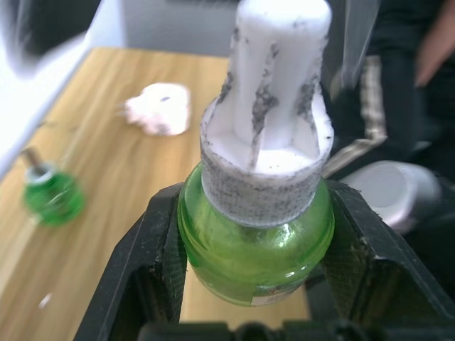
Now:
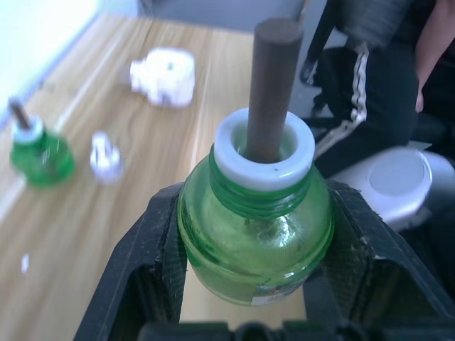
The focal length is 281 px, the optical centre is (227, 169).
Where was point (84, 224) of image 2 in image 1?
[98, 256]
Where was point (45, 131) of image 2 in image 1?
[55, 172]
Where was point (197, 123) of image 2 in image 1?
[193, 150]
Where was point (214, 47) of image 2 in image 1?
[202, 74]
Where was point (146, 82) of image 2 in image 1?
[143, 115]
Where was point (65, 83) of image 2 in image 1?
[65, 120]
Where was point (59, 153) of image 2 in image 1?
[68, 191]
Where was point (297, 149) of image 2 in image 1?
moved
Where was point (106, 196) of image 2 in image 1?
[115, 227]
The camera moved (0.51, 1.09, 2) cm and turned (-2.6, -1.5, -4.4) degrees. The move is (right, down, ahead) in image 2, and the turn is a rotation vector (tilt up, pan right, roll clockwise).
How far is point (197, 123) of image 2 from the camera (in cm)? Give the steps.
Same point in image 1: (193, 150)
Lens distortion: small
Without the rotation = (193, 150) rotated by (2.6, 1.5, 4.4) degrees = (202, 135)
Disparity in y = 135 - 123 = 12 px
Pixels from centre = 135 - 169 = -34 px
Depth = (focal length * move down - pixels from centre * move ahead) / disparity = (281 * 1.09 - (-34) * 2) / 12 = (306.29 - (-68)) / 12 = 374.29 / 12 = 31.2 cm
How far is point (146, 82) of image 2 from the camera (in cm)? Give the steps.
Same point in image 1: (143, 115)
Lens distortion: small
Without the rotation = (143, 115) rotated by (2.6, 1.5, 4.4) degrees = (155, 96)
Disparity in y = 96 - 82 = 14 px
Pixels from centre = 96 - 169 = -73 px
Depth = (focal length * move down - pixels from centre * move ahead) / disparity = (281 * 1.09 - (-73) * 2) / 14 = (306.29 - (-146)) / 14 = 452.29 / 14 = 32.3 cm
